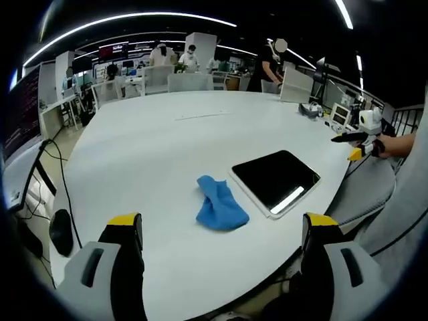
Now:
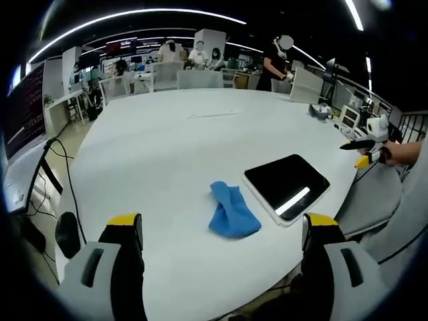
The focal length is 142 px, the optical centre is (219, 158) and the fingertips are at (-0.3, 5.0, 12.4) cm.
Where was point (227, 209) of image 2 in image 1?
[214, 202]
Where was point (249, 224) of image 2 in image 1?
[237, 216]
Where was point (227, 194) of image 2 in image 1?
[214, 188]
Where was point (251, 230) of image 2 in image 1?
[239, 222]
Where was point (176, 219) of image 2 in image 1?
[165, 213]
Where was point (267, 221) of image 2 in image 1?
[256, 214]
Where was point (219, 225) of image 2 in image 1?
[206, 217]
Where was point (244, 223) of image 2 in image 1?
[231, 216]
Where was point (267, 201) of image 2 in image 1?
[256, 195]
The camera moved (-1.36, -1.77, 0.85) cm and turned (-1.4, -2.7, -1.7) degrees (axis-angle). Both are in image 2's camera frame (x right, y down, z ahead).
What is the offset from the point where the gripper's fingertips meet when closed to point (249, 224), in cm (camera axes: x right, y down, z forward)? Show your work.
In image 1: (237, 216)
Lens distortion: too large to triangulate
Depth: about 23.3 cm
Right of the camera: about 5.5 cm
Down from the camera: about 12.0 cm
Offset = (right, down, depth) - fingertips = (5.5, 12.0, 23.3) - (-0.3, 5.0, 12.4) = (5.8, 7.0, 10.9) cm
Is that point where the fingertips would close? no
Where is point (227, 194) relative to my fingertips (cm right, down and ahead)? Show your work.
In image 1: (214, 188)
Lens distortion: small
Without the rotation = (214, 188) rotated by (1.4, 2.7, 1.7) degrees = (220, 184)
Shift in y = 184 - 194 = -10 px
Pixels from centre = 184 - 158 = 26 px
Depth = (focal length * move down - pixels from centre * move ahead) / shift = (142 * (-1.77) - 26 * 0.85) / (-10) = (-251.34 - 22.1) / (-10) = -273.44 / (-10) = 27.3 cm
Right of the camera: about 1.6 cm
Down from the camera: about 7.1 cm
Offset = (right, down, depth) - fingertips = (1.6, 7.1, 27.3) - (-0.3, 5.0, 12.4) = (1.9, 2.1, 14.9) cm
Is that point where the fingertips would close? no
